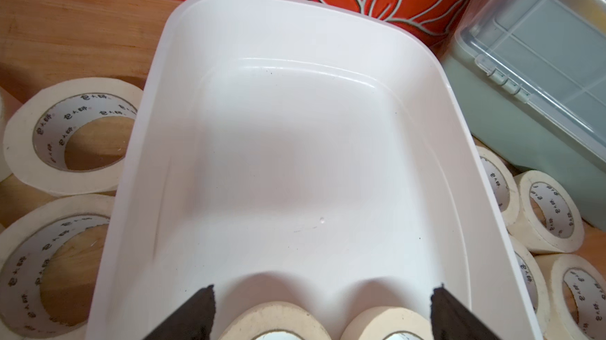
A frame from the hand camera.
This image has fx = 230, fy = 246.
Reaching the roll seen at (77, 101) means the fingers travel 23.7 cm left, 4.0 cm up and 16.8 cm forward.
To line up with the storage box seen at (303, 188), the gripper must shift left.
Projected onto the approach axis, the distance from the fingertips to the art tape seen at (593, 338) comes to 10.0 cm.
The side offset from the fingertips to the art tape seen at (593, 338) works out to 33.2 cm right.
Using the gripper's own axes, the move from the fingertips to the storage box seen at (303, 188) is 1.9 cm left, 6.2 cm down and 18.0 cm forward.
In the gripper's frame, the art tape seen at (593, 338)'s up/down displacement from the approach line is 21.3 cm down.
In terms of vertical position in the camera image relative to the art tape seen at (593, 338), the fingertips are further up.
